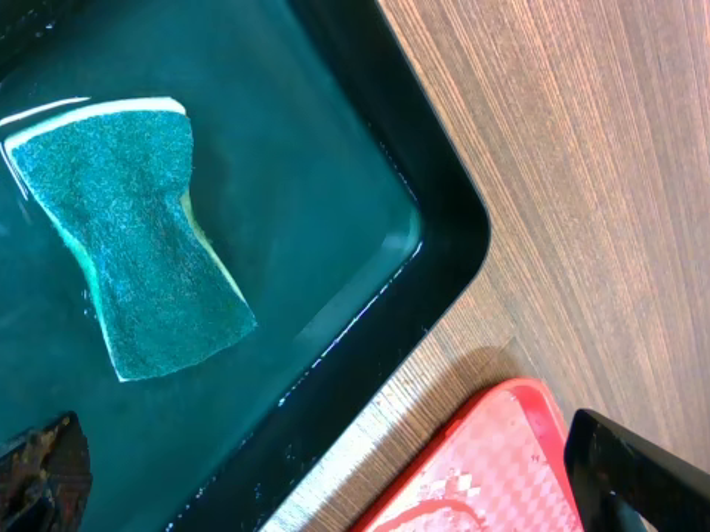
(1) the green sponge at 135,235 or the black glossy tray at 447,222 nearer to camera
Solution: I'd say the green sponge.
(2) the surface at 487,167 or the surface at 524,303 nearer to camera
Solution: I'd say the surface at 487,167.
(3) the surface at 564,293 or the surface at 48,386 nearer to camera
Solution: I'd say the surface at 48,386.
(4) the surface at 113,228 or the surface at 241,149 nearer to camera
Solution: I'd say the surface at 113,228.
